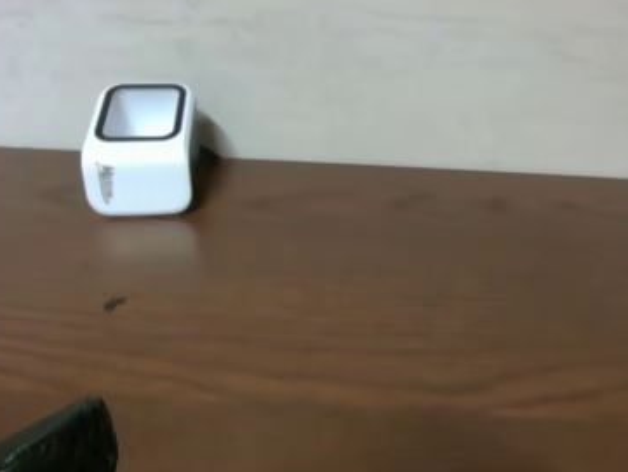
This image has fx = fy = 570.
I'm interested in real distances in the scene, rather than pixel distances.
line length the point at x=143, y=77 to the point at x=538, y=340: 45 centimeters
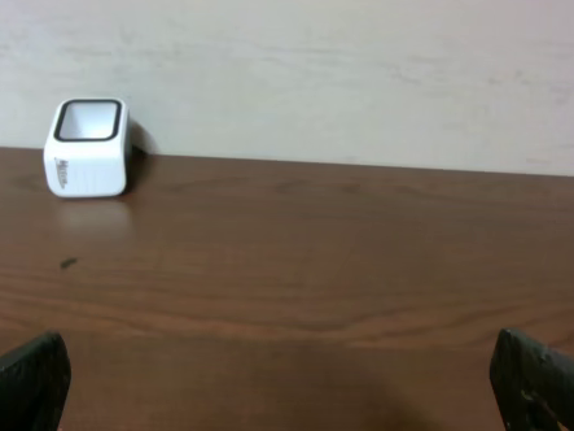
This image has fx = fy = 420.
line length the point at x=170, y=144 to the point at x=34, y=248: 25 centimeters
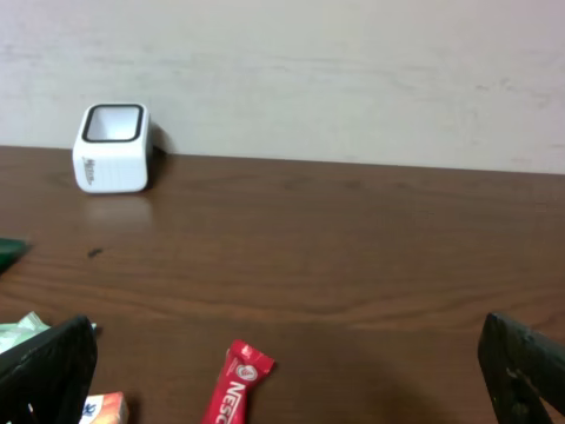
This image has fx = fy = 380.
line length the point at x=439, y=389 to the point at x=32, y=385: 28 centimeters
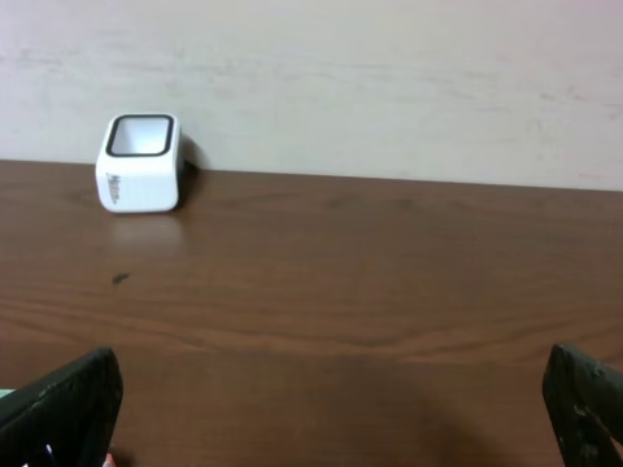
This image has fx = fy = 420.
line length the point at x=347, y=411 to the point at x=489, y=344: 13 centimeters
